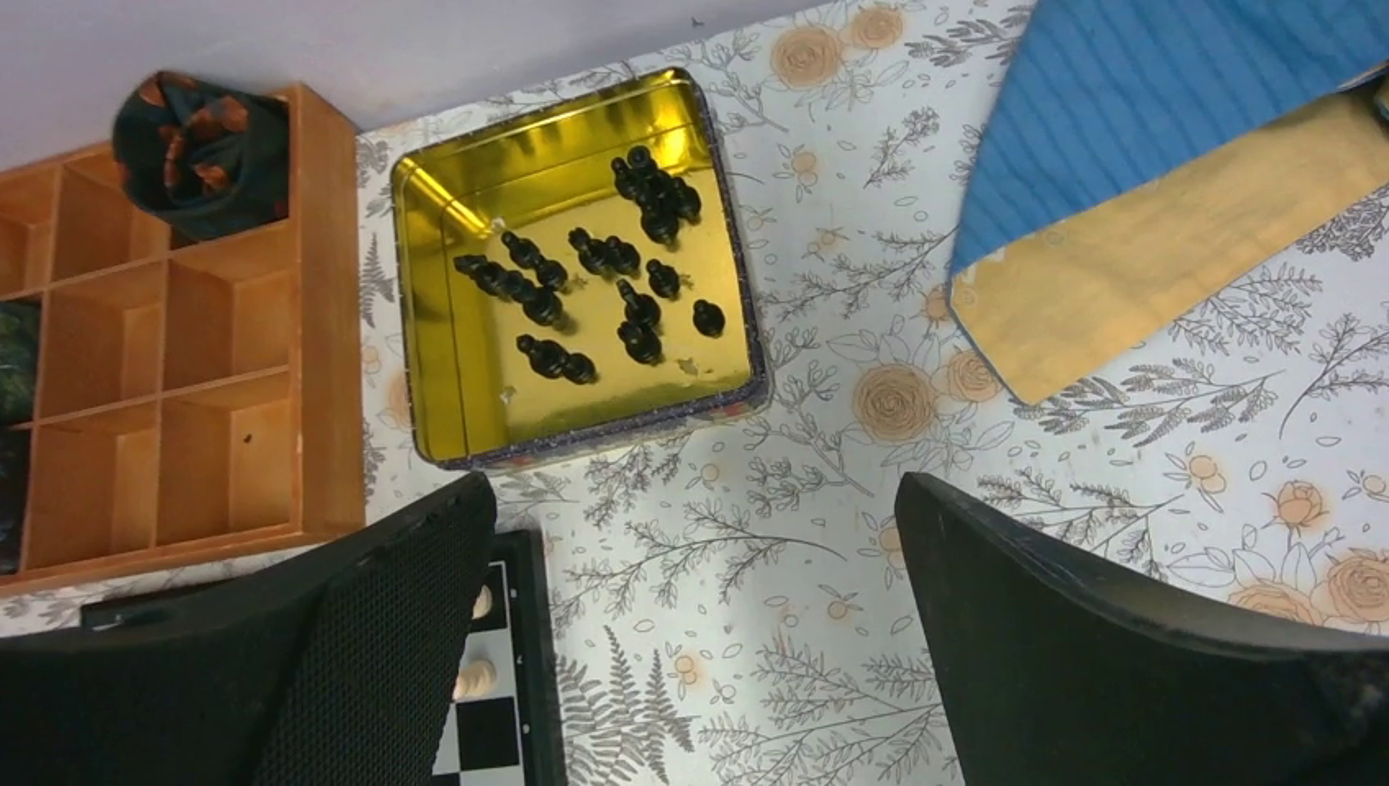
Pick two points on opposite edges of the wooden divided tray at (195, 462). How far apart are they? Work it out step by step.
True span ~ 18.6 cm
Edge pixels: (41, 343), (357, 335)
Apparent span = sqrt((357 - 41)**2 + (343 - 335)**2) = 316 px
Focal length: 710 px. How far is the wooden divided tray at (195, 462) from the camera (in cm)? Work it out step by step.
Depth = focal length * true span / apparent span = 710 * 18.6 / 316 = 41.8 cm
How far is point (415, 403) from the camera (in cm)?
34.1
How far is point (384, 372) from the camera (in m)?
0.411
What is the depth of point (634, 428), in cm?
32.7
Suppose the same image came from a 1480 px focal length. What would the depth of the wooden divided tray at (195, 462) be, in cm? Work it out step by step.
Depth = focal length * true span / apparent span = 1480 * 18.6 / 316 = 87.1 cm
